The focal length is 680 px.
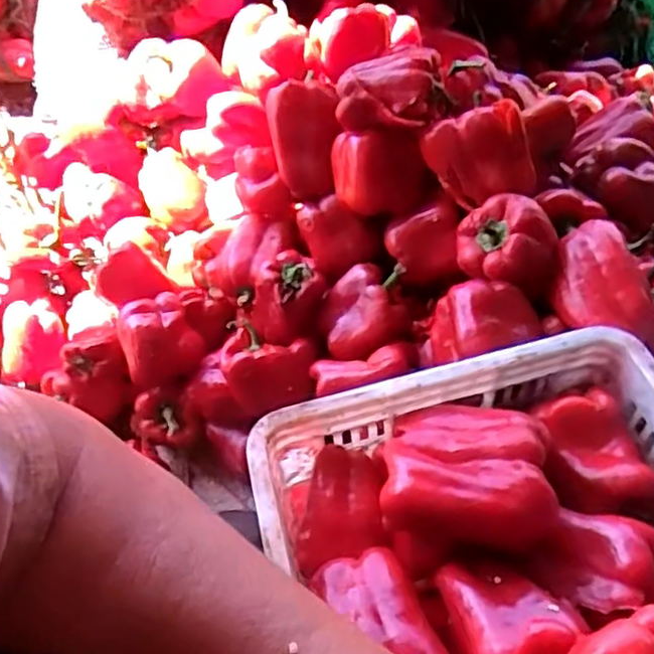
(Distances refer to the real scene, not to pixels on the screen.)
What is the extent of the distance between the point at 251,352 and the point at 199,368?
7.0 cm

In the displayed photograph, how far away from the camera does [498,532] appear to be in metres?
0.54

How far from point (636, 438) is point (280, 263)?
15.70 inches

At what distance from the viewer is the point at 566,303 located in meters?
0.67

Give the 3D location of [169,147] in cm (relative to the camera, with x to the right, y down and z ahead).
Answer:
(-21.8, -24.9, 93.6)

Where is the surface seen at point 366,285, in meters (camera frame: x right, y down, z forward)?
(0.042, -0.045, 0.726)

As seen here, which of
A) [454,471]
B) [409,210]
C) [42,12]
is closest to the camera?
[454,471]

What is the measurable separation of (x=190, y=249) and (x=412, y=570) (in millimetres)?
535

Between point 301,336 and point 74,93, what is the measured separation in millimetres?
707

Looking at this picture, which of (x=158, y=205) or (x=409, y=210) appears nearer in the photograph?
(x=409, y=210)

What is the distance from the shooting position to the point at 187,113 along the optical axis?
0.92 meters

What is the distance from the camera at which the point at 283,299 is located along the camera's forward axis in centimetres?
77.3

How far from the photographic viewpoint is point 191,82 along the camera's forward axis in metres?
0.89

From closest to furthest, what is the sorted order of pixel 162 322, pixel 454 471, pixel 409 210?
1. pixel 454 471
2. pixel 409 210
3. pixel 162 322

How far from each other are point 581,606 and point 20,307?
2.453ft

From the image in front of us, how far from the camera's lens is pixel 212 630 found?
0.28 m

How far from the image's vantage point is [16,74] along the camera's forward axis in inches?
48.23

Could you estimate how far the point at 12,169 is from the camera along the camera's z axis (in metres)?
1.00

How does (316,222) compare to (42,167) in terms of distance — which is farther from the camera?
(42,167)

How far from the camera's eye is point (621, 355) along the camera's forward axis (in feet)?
2.04

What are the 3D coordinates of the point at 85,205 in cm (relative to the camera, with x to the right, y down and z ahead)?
(-34.0, -17.1, 95.0)

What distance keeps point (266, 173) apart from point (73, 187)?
0.31m

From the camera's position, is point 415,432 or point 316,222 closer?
point 415,432
